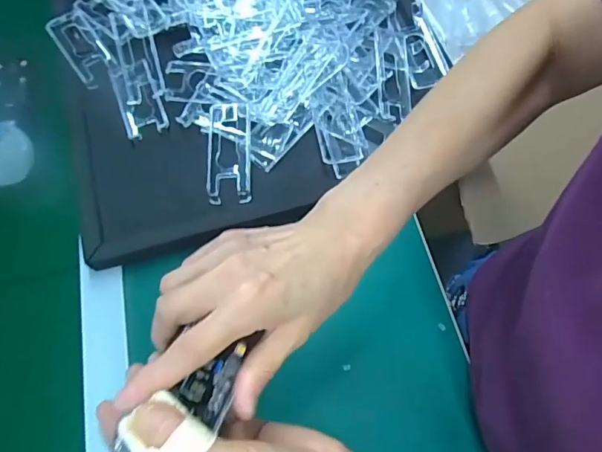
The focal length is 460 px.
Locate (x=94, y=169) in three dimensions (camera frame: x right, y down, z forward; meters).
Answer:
(-0.204, -0.056, 0.456)

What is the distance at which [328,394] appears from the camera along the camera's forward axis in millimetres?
400

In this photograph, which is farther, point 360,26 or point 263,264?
point 360,26

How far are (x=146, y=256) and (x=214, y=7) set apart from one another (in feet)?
0.940

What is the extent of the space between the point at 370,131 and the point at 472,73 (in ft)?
0.680

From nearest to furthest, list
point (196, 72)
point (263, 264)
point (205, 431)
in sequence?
point (205, 431)
point (263, 264)
point (196, 72)

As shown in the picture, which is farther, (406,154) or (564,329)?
(406,154)

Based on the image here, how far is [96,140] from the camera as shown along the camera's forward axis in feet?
1.563

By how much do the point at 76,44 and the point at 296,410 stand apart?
47.6cm

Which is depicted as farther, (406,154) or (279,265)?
(406,154)

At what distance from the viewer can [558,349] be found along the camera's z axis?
238mm

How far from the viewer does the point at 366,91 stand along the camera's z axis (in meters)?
0.511

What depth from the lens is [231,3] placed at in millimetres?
516

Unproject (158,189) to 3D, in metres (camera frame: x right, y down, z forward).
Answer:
(-0.142, -0.036, 0.462)

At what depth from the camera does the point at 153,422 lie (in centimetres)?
21.1

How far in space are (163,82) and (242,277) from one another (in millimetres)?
366

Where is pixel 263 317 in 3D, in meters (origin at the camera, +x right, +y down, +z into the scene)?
(-0.019, 0.047, 0.238)

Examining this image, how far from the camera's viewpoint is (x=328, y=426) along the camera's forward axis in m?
0.388

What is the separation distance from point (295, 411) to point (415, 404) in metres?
0.106

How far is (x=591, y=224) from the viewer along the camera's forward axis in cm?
21.8

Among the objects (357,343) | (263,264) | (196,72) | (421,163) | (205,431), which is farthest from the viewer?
(196,72)

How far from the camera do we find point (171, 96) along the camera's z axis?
0.517 m

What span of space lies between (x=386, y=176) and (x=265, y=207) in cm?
20.3
